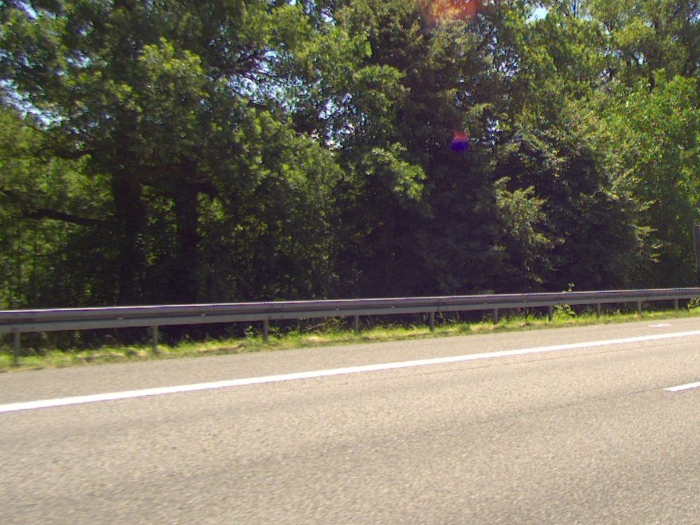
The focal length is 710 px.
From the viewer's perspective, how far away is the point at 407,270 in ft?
80.4

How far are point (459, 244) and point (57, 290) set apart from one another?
1183cm

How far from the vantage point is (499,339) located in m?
13.7

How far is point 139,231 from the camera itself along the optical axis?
21.4 meters

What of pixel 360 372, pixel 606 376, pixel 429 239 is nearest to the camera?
pixel 606 376

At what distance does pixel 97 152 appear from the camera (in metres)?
21.3

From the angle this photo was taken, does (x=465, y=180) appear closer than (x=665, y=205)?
Yes

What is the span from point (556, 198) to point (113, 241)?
18.8m

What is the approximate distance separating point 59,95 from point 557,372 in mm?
13993

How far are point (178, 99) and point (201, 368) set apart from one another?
31.3 feet

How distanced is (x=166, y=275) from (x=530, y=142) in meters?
14.3

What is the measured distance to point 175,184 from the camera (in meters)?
25.7

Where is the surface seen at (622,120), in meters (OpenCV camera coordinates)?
(12.00, -6.06, 30.08)

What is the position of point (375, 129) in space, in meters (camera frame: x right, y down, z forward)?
(0.84, -3.96, 22.25)

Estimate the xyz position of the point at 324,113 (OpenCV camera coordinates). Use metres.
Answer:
(-0.84, -5.22, 26.65)

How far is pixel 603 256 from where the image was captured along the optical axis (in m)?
25.9

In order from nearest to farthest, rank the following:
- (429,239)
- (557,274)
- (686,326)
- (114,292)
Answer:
(686,326) < (114,292) < (429,239) < (557,274)

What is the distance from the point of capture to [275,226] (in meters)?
21.8

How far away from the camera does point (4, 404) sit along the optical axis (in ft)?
27.5

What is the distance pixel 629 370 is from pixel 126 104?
38.1ft

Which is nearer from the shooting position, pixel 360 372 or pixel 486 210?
pixel 360 372

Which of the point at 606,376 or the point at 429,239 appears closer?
the point at 606,376

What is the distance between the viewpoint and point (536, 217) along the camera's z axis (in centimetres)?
2515
